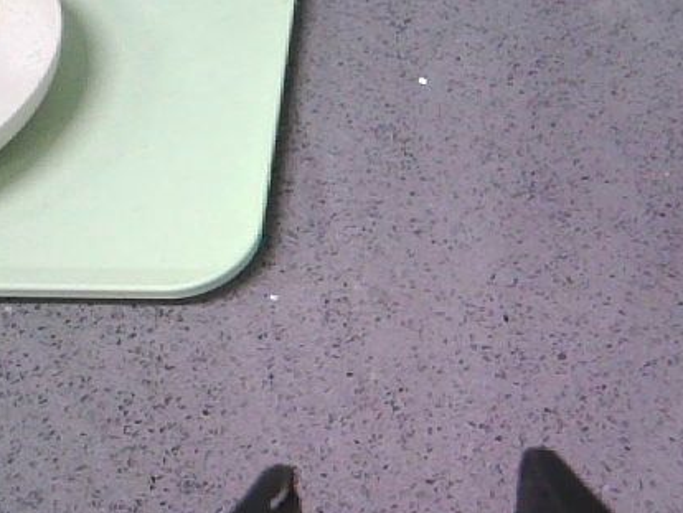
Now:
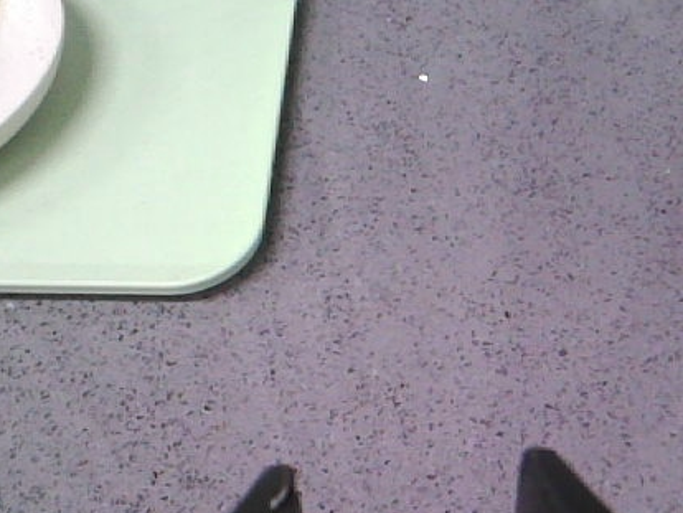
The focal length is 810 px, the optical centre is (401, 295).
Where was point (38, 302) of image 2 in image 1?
[36, 306]
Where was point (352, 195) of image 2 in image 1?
[350, 198]
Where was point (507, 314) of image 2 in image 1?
[506, 317]
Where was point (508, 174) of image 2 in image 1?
[507, 177]
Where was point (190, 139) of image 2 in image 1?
[188, 142]
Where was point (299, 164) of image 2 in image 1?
[297, 167]
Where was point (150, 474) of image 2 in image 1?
[149, 478]
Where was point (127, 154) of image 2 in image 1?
[126, 157]
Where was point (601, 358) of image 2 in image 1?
[600, 362]
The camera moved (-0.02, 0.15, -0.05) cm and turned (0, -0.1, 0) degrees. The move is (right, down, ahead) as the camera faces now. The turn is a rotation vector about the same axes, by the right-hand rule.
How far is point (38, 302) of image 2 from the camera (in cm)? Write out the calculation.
Match in image 1: (36, 306)
Lens distortion: small
Corrected for the turn = (36, 306) rotated by (0, 0.1, 0) degrees = (38, 306)
Shift in y = 306 - 302 = 4 px, too small to triangulate
Depth by eye ≈ 33.1 cm
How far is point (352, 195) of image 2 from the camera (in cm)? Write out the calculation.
Match in image 1: (350, 198)
Lens distortion: small
Corrected for the turn = (350, 198) rotated by (0, 0.1, 0) degrees = (351, 198)
Shift in y = 198 - 195 = 3 px, too small to triangulate
Depth by eye ≈ 36.3 cm
